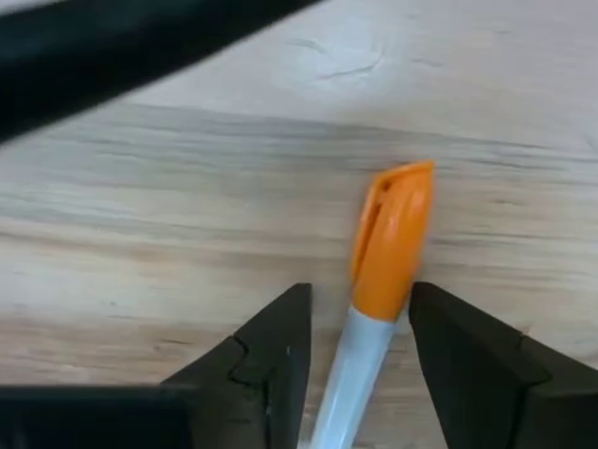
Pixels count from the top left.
Q1. The spot at <319, 65> — depth?
A1. 9.2 centimeters.

Q2. Measure the spot at <580, 64> to the spot at <131, 81>, straight line.
A2. 9.9 centimeters.

Q3. depth from camera for the spot at <143, 199>
A3. 10.1 centimeters.

Q4. Distance of the spot at <222, 344> from the lens?
A4. 7.2 centimeters.

Q5. depth of the spot at <131, 81>
A5. 9.7 centimeters.

Q6. How far from the camera would you say the spot at <580, 64> is?
A6. 8.7 centimeters.

